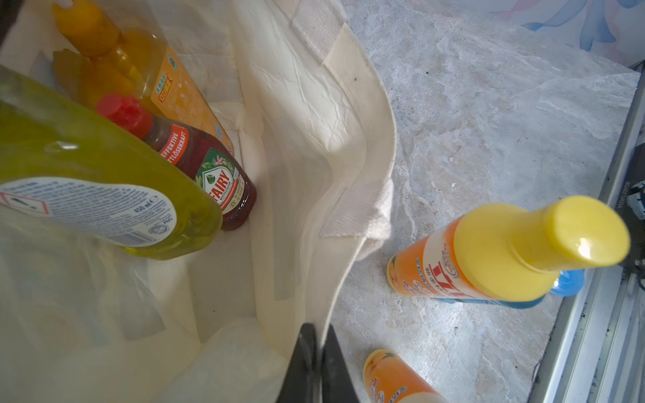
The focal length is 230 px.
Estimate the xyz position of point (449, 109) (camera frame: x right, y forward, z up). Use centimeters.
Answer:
(22.5, 38.4, 15.3)

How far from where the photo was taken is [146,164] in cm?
12.7

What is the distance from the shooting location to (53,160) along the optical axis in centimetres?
10.0

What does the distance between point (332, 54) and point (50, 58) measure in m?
0.221

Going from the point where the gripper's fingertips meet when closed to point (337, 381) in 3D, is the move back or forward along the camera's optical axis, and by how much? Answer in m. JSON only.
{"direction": "back", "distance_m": 0.031}

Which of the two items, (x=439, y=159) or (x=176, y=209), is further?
(x=439, y=159)

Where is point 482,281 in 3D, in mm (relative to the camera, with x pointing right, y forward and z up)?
(94, 128, -41)

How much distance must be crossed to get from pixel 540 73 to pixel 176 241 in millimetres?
607

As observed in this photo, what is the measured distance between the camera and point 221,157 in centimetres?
25.3

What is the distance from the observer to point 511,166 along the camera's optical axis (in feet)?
1.152

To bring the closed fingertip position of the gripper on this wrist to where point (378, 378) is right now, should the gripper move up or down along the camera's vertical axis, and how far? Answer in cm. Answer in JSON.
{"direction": "down", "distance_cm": 11.1}

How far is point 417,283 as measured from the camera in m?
0.215

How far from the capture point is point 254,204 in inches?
13.20

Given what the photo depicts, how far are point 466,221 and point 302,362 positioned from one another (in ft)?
0.434

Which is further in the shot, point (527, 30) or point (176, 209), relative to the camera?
point (527, 30)

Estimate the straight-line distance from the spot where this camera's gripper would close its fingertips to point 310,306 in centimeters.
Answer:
1.0

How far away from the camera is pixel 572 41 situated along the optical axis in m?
0.445

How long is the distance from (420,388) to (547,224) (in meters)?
0.147

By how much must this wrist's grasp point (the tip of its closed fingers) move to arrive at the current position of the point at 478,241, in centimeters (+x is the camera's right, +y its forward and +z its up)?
(9.4, 3.7, 3.1)

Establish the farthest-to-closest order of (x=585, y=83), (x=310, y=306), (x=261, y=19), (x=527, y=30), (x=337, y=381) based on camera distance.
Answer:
(x=527, y=30) → (x=585, y=83) → (x=261, y=19) → (x=310, y=306) → (x=337, y=381)

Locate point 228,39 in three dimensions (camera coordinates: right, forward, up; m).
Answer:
(-0.095, 0.240, 0.166)

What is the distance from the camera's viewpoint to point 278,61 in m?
0.185

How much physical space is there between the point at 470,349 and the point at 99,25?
479mm

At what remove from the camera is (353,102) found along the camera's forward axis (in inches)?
6.08

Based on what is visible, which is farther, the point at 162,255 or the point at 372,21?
the point at 372,21

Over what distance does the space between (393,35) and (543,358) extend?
20.78 inches

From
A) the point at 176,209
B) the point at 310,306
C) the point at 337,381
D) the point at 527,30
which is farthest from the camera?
the point at 527,30
